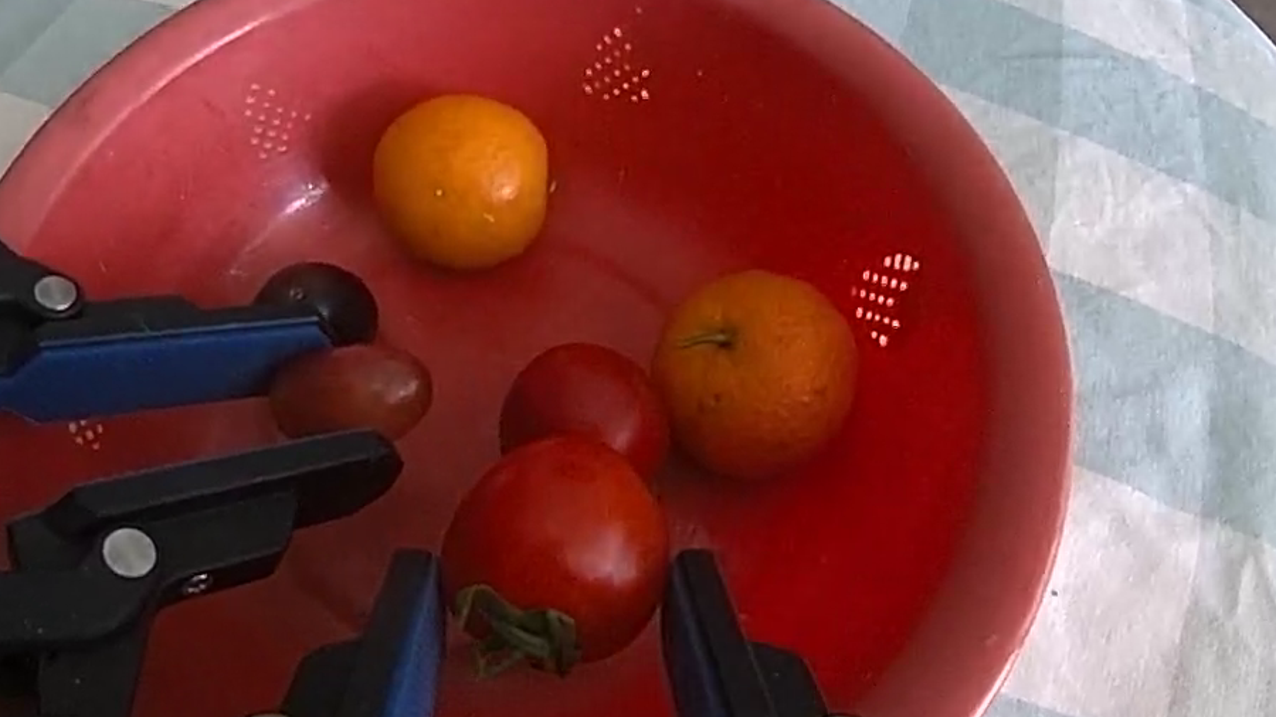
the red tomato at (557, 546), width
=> 3.2cm
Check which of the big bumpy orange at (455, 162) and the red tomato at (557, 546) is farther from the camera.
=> the big bumpy orange
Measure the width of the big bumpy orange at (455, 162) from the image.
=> 3.7cm
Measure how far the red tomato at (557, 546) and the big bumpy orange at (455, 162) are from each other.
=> 9.2cm
